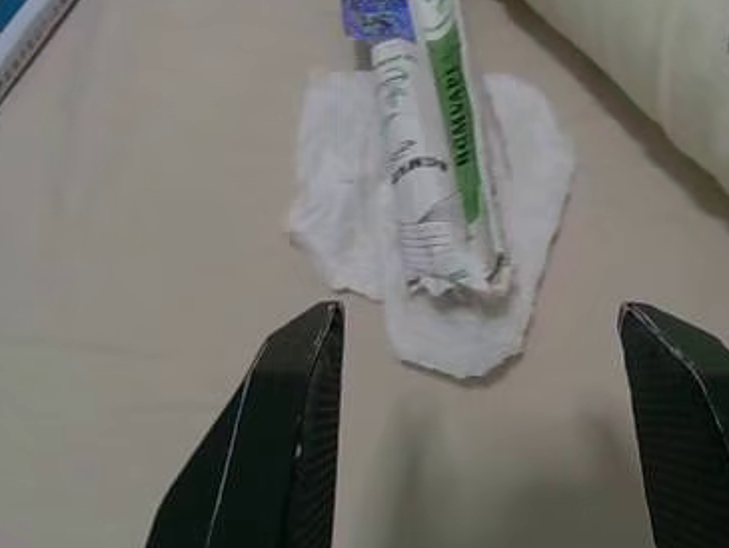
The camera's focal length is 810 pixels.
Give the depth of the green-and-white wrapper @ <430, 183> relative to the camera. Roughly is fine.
Looks like 0.22 metres.
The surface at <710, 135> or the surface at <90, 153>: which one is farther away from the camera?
The farther one is the surface at <90, 153>.
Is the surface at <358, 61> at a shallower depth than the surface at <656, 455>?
no
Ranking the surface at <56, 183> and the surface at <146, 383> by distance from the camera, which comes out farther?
I'd go with the surface at <56, 183>.
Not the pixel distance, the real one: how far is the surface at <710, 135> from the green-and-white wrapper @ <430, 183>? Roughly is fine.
About 0.07 metres, straight-line.
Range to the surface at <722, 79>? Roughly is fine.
I'd say 0.19 metres.
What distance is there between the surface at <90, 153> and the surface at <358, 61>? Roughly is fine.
Best guess: 0.09 metres.
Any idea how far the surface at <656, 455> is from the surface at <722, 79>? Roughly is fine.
My estimate is 0.13 metres.
